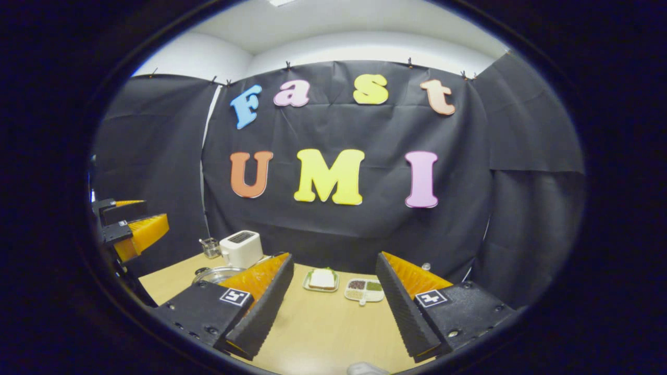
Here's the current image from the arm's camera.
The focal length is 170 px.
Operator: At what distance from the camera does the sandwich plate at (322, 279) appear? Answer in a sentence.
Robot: Seen from the camera, the sandwich plate at (322, 279) lies at a depth of 602mm.
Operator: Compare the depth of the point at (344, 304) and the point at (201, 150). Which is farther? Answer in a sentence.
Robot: When the point at (344, 304) and the point at (201, 150) are compared by camera distance, the farther is the point at (201, 150).
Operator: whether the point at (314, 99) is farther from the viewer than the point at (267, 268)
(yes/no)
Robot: Yes
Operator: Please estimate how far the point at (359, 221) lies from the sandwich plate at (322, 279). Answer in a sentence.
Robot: As the crow flies, the point at (359, 221) to the sandwich plate at (322, 279) is 370mm.
